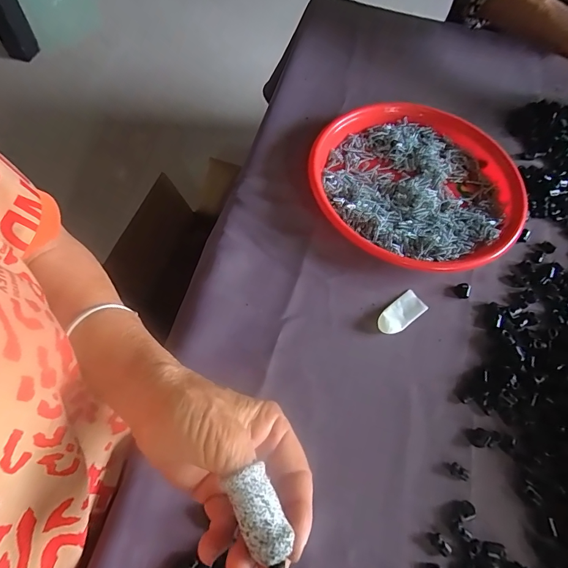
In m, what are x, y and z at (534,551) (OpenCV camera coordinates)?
(0.188, 0.201, 0.285)

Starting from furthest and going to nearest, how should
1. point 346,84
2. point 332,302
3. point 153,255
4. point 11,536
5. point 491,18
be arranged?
1. point 153,255
2. point 346,84
3. point 491,18
4. point 332,302
5. point 11,536

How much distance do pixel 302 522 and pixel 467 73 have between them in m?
0.663

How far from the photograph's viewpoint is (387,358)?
350 millimetres

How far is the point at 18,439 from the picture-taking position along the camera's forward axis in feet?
0.651

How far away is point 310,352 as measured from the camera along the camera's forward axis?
0.352 metres

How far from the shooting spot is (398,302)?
0.376 meters

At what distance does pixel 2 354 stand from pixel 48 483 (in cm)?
10.1

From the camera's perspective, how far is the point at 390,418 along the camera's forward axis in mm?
327

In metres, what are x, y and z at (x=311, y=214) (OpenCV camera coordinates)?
(0.031, -0.076, 0.417)

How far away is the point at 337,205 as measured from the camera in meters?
0.416

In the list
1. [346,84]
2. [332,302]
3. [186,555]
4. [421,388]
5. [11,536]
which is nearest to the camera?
[11,536]

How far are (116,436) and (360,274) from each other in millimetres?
266

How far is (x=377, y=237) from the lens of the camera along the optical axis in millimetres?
398

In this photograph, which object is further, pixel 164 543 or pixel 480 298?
pixel 480 298

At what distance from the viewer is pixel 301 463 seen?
0.740 ft

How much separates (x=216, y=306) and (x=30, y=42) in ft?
4.600

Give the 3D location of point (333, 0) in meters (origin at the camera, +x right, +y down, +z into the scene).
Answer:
(0.081, -0.462, 0.618)

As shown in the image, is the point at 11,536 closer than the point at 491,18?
Yes

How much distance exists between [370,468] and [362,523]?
0.039 m

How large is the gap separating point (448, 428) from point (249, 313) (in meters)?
0.204

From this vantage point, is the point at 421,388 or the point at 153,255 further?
the point at 153,255

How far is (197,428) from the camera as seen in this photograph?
209mm
